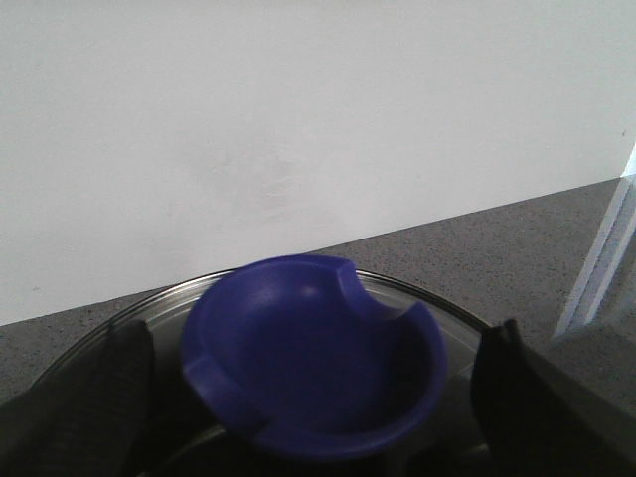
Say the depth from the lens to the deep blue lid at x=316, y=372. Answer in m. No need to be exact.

approximately 0.12 meters

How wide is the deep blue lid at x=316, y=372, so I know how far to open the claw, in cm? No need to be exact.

approximately 6 centimeters

